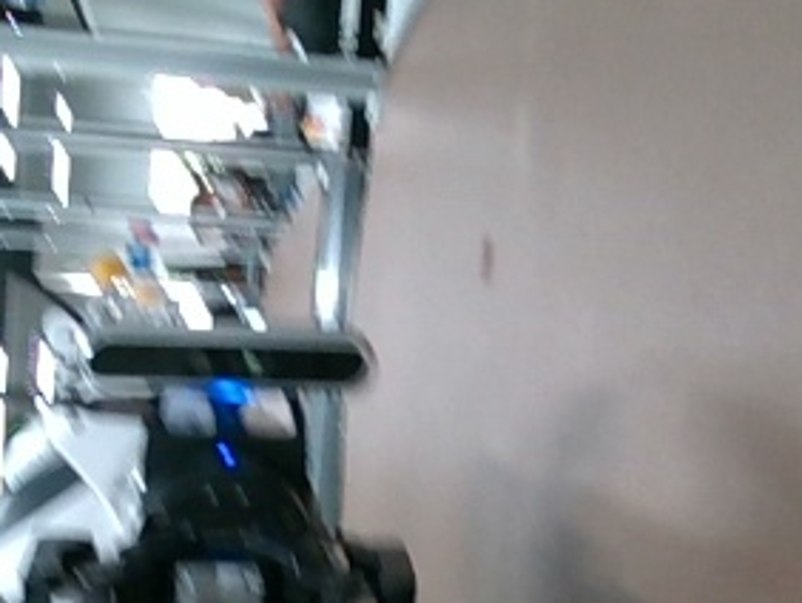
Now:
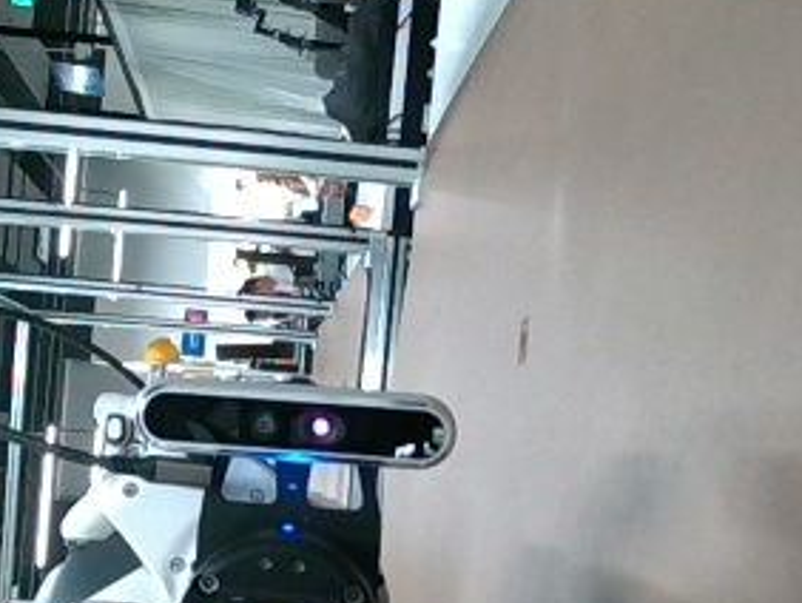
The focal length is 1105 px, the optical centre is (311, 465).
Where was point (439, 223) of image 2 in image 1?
[398, 141]
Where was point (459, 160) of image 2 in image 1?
[418, 79]
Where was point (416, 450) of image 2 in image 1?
moved
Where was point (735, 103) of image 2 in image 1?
[696, 39]
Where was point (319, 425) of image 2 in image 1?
moved
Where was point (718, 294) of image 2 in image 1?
[678, 223]
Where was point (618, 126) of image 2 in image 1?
[581, 54]
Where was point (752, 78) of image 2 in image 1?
[713, 16]
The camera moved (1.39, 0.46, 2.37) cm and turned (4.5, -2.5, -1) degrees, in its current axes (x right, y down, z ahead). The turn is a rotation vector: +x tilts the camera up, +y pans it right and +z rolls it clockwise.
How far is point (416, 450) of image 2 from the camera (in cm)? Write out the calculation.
Match in image 1: it moved, so can't triangulate
Depth by eye ≈ 30.5 cm
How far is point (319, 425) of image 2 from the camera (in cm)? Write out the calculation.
Match in image 1: it moved, so can't triangulate
Depth by eye ≈ 31.0 cm
